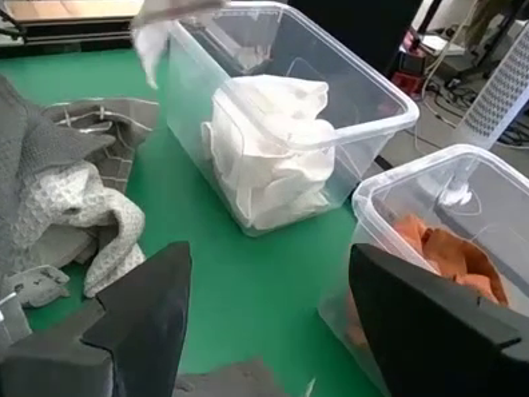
**Question:** Seen from the wrist camera, is moving the orange towel at [454, 257] toward the grey towel at [233, 396] a move to the right or to the left? Answer in JSON.
**Answer:** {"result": "left"}

**Question:** To put the orange towel at [454, 257] at the grey towel at [233, 396], which way in the frame must it move? Answer with up or down. Answer in JSON.
**Answer:** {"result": "down"}

**Question:** moving the gripper 60 centimetres forward: do the fingertips end up past the orange towel at [454, 257]? Answer in JSON.
**Answer:** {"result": true}

